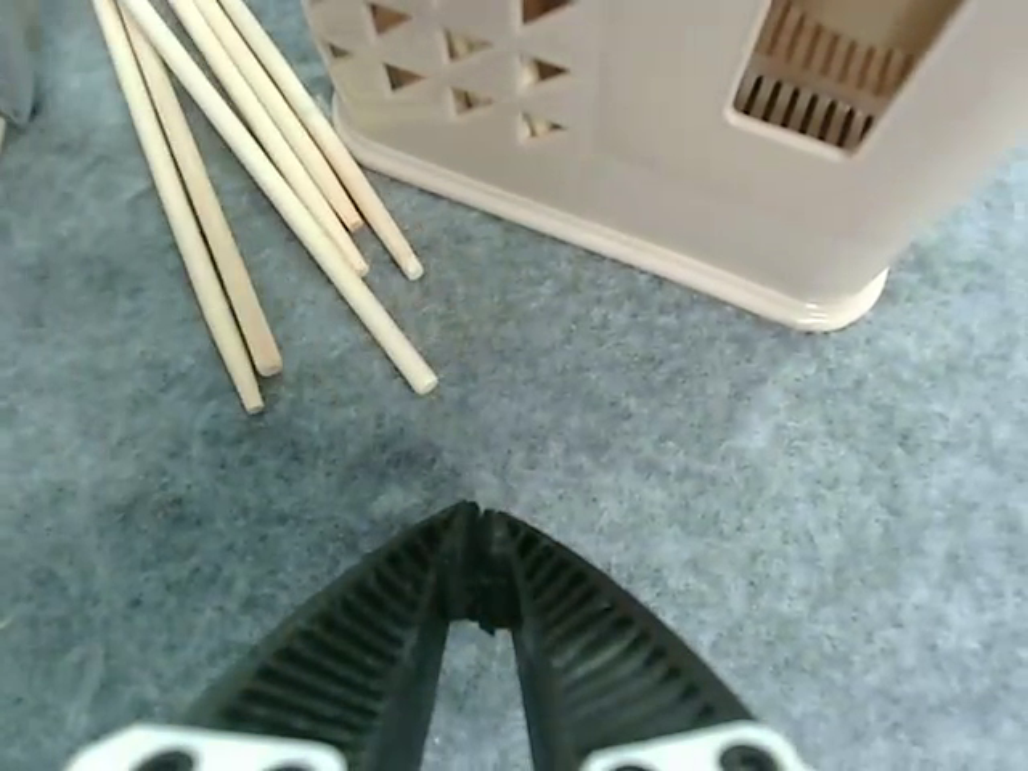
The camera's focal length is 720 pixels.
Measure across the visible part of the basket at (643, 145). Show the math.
Physical span ≈ 13.4 cm
Edge pixels: (367, 165), (993, 165)
Span in pixels = 993 − 367 = 626 px
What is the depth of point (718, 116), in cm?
12.4
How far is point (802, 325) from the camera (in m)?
0.170
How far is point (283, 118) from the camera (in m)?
0.184
